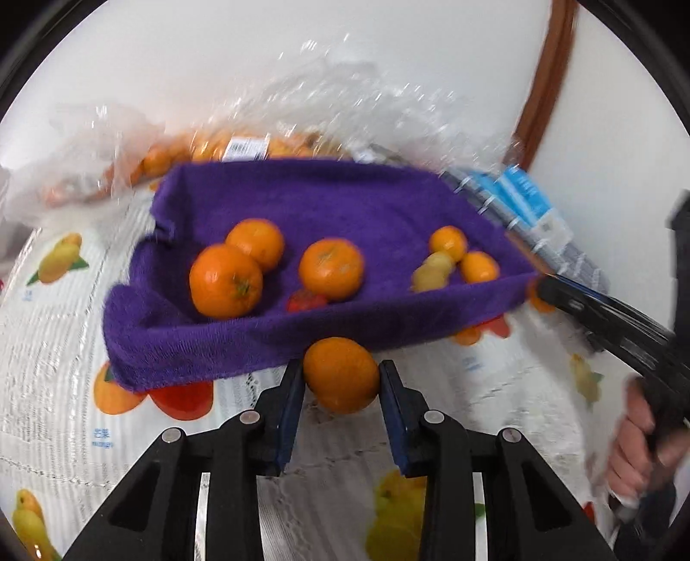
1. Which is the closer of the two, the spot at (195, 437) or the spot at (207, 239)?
spot at (195, 437)
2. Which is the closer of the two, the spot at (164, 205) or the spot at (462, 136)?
spot at (164, 205)
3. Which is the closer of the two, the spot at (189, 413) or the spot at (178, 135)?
spot at (189, 413)
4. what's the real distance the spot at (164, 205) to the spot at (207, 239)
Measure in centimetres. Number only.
4.6
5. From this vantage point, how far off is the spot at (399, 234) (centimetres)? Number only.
25.0
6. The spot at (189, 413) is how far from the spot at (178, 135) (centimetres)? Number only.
37.1
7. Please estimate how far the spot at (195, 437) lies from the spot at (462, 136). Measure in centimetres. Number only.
63.8
